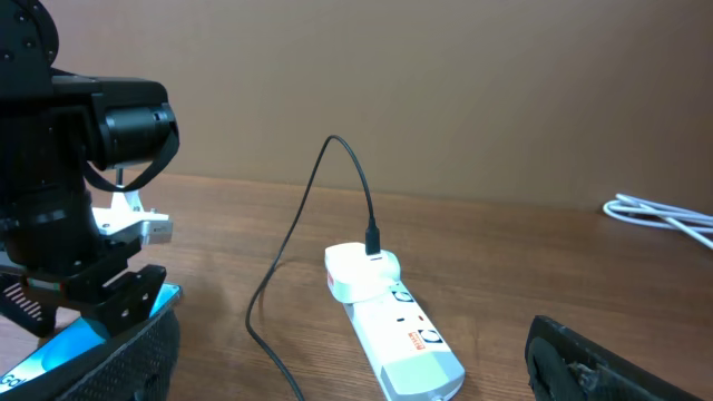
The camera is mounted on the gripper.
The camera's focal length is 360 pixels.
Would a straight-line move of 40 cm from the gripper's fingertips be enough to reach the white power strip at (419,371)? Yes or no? Yes
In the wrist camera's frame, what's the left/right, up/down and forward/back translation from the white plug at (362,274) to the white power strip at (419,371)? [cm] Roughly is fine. right by 4, down by 6, back by 6
